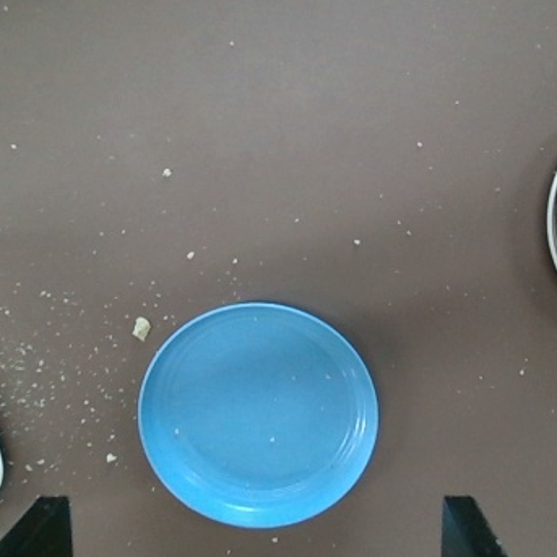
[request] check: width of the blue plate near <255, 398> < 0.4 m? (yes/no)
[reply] yes
